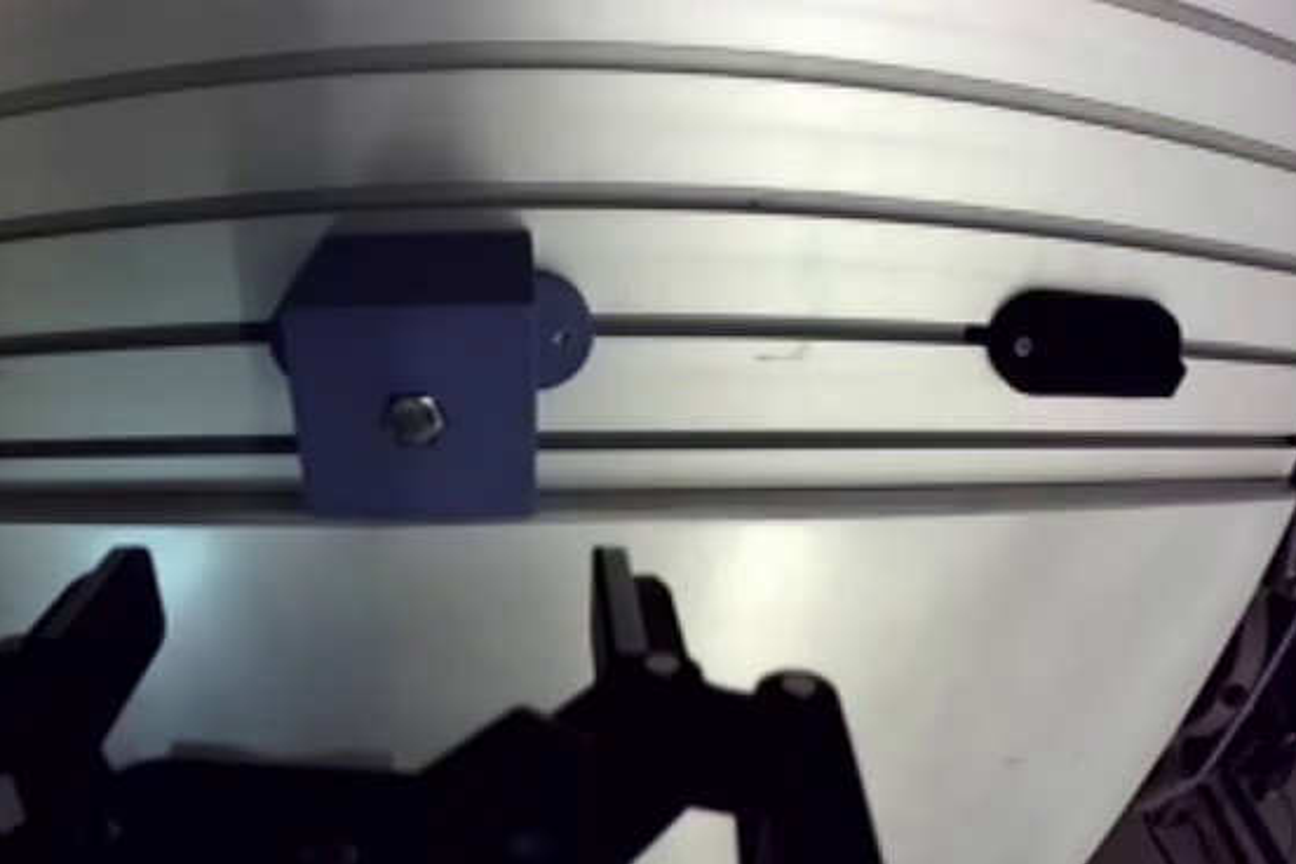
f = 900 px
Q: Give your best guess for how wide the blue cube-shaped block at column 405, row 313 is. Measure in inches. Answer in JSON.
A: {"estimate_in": 2.9}
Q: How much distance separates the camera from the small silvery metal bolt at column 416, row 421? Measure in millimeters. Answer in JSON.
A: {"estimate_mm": 271}
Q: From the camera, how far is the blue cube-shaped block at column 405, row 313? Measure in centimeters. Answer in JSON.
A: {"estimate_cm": 25.4}
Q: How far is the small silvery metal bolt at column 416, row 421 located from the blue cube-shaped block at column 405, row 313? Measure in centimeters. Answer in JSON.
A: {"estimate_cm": 3.5}
